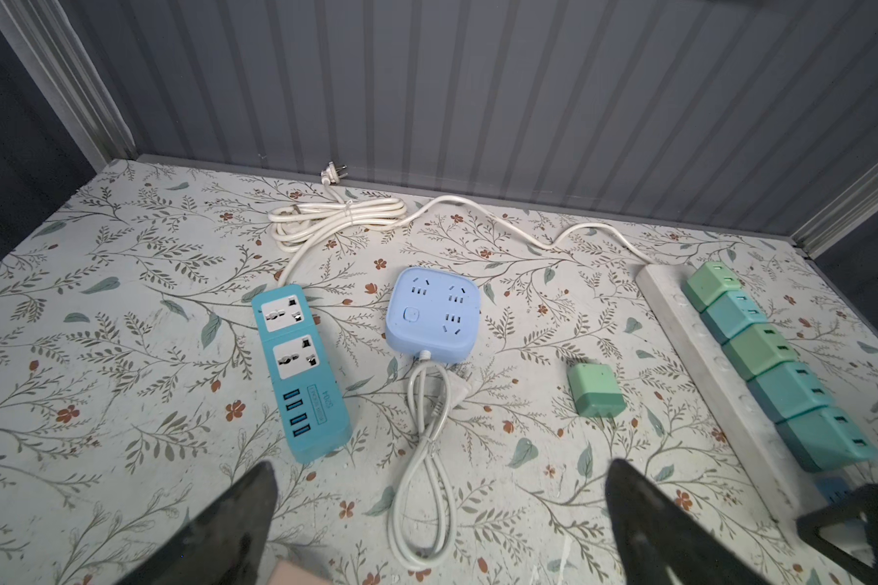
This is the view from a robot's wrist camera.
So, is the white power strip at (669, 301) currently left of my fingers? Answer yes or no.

No.

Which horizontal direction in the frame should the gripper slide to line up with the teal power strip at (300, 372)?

left

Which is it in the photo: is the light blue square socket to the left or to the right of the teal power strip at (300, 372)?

right

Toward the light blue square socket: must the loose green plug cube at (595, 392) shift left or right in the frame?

left

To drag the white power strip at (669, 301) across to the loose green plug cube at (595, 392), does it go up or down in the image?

down

